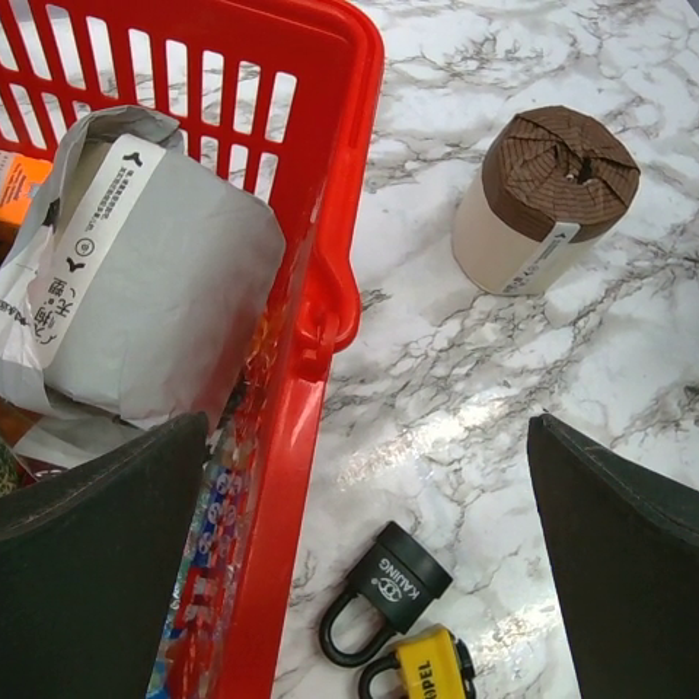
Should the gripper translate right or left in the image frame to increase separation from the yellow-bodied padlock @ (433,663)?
left
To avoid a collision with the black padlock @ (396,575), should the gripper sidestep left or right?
left
